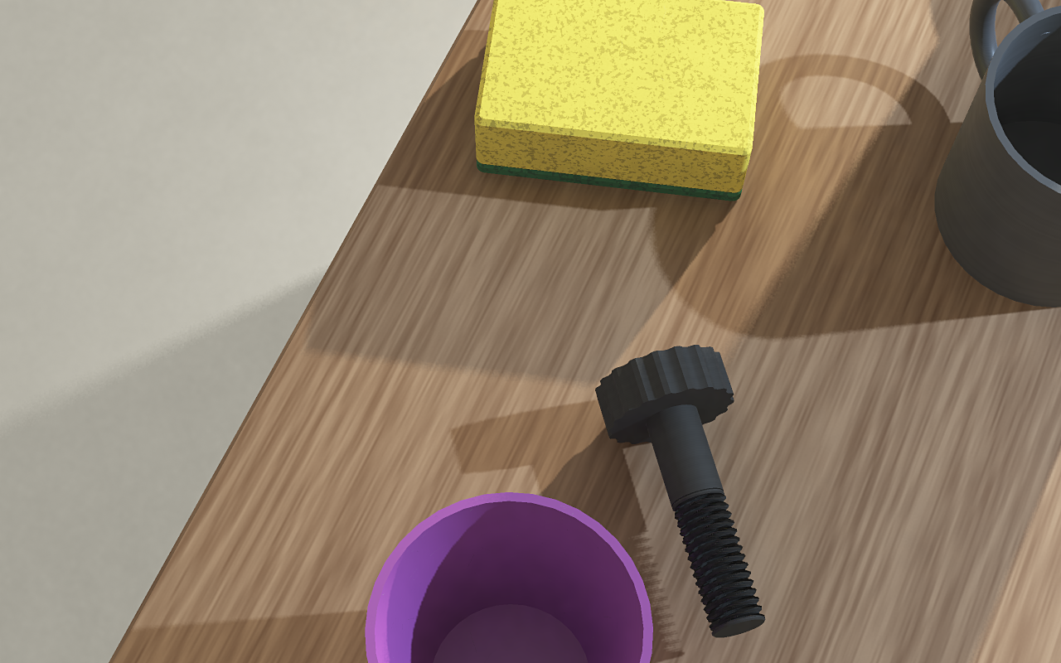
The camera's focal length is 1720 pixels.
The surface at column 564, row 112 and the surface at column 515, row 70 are twenty-six millimetres apart.
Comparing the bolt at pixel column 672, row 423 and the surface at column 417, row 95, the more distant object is the surface at column 417, row 95.
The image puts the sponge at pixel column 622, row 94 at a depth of six hundred sixty-two millimetres.
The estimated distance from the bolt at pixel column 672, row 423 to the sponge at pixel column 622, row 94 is one hundred thirty-four millimetres.
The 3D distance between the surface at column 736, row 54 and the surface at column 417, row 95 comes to one thousand seventy-eight millimetres.
